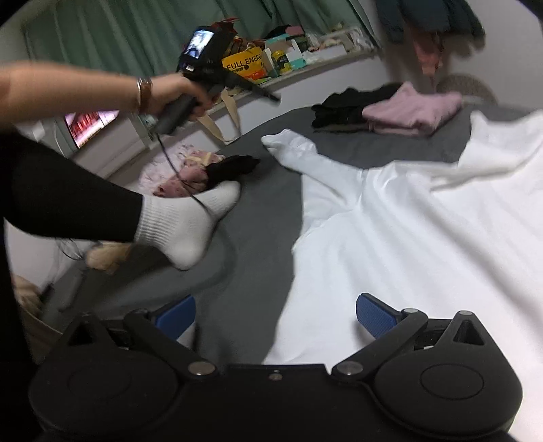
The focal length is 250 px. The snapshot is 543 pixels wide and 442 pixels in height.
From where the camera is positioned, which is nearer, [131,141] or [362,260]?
[362,260]

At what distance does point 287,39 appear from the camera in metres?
0.956

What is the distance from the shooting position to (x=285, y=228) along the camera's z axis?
333mm

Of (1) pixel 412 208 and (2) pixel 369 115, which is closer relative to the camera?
(1) pixel 412 208

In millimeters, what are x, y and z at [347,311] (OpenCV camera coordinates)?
(53, 54, 181)

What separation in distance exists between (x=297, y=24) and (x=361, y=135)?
5.013ft

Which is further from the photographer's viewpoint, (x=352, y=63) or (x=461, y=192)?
(x=352, y=63)

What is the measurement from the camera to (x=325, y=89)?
1.030 m

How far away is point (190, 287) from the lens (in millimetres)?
324

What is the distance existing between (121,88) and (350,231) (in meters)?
0.334

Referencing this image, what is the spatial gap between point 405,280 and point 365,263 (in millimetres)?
41

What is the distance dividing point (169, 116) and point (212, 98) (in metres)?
0.065

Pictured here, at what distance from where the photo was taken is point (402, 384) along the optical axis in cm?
4.8

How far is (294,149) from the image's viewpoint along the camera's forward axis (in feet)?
1.673

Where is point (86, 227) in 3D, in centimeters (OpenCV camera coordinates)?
(-24.7, -1.5, 26.3)

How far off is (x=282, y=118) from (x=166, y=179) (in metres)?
0.518

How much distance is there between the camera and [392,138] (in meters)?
0.394

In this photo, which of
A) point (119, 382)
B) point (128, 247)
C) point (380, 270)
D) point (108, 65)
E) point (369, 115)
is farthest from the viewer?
point (108, 65)

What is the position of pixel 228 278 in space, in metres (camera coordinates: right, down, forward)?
(-0.058, 0.047, 0.306)

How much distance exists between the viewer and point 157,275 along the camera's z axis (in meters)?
0.379

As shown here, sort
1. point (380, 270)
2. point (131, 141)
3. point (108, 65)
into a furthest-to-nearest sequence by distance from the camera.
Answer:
point (108, 65) > point (131, 141) > point (380, 270)

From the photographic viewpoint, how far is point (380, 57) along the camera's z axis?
115.2 cm

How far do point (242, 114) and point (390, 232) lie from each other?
2.743 feet
